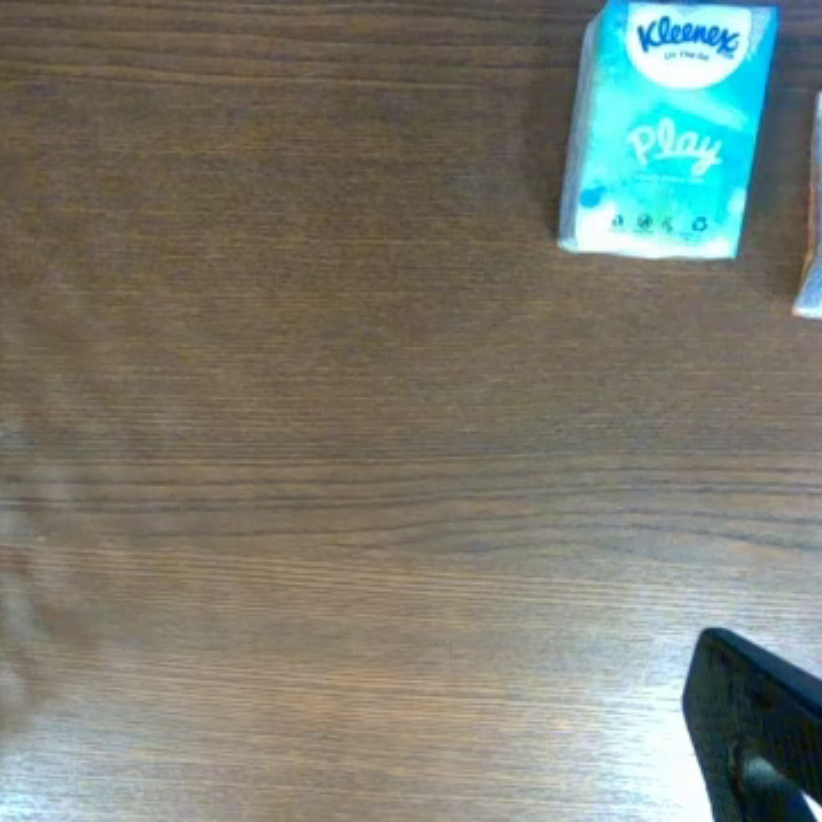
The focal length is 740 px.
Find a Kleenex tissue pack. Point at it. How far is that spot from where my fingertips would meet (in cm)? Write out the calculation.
Where the fingertips would meet: at (322, 675), depth ≈ 9.5 cm
Kleenex tissue pack: at (674, 55), depth ≈ 22.6 cm
Forward = object depth - fingertip depth = 22.6 - 9.5 = 13.1 cm
Right of the fingertips ≈ 10.7 cm
Down from the fingertips ≈ -14.3 cm
Distance = √(forward² + right² + down²) = √(13.1² + 10.7² + (-14.3)²) = 22.1 cm
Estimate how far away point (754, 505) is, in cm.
27.7
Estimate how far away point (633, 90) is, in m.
0.229
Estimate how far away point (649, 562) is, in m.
0.284
